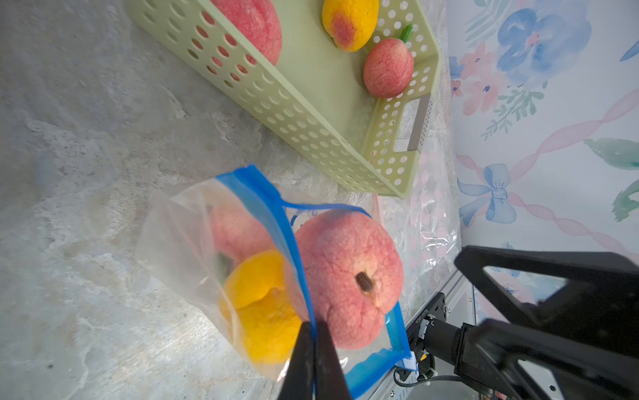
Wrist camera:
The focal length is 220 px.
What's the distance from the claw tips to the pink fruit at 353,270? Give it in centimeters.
2.9
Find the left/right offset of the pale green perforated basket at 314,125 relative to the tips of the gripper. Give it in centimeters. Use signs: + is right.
-0.1
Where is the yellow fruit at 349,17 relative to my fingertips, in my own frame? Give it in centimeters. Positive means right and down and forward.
[+3.9, -14.9, +25.1]
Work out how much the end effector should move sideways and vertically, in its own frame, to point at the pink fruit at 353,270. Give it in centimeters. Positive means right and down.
[+1.6, -2.2]
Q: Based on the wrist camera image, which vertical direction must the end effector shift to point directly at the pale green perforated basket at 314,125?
up
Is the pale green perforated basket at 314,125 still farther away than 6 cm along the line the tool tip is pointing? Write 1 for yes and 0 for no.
1
